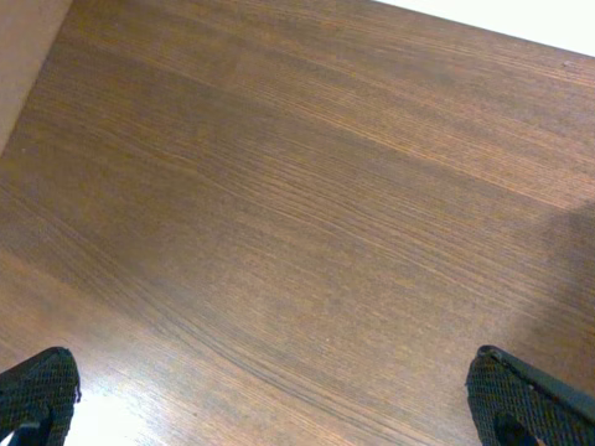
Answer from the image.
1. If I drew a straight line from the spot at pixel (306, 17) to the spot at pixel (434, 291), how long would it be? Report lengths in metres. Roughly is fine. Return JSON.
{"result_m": 0.32}
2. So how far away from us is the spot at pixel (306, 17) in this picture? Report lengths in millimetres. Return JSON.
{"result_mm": 450}
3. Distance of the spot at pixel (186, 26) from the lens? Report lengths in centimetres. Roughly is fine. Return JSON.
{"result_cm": 47}
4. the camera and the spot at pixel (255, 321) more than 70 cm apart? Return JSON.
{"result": false}
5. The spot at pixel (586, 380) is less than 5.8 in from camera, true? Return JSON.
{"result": false}
